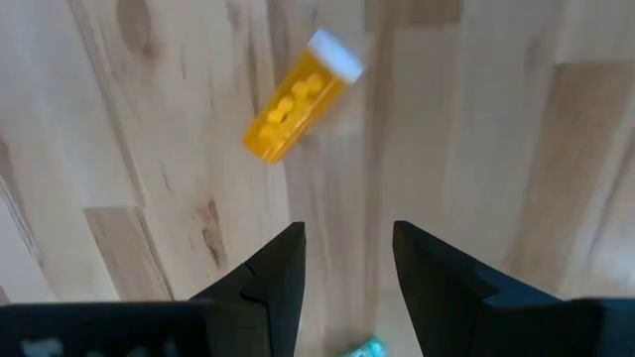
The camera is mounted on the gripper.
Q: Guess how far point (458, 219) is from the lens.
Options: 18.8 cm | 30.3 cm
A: 18.8 cm
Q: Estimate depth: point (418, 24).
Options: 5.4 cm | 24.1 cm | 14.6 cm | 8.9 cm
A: 14.6 cm
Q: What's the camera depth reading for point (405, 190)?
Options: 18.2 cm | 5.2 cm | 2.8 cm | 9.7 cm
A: 18.2 cm
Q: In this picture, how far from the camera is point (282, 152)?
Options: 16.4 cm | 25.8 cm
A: 16.4 cm
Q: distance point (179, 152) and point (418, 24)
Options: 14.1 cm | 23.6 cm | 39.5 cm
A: 14.1 cm
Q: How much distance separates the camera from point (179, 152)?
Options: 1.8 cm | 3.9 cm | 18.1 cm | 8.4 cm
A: 18.1 cm
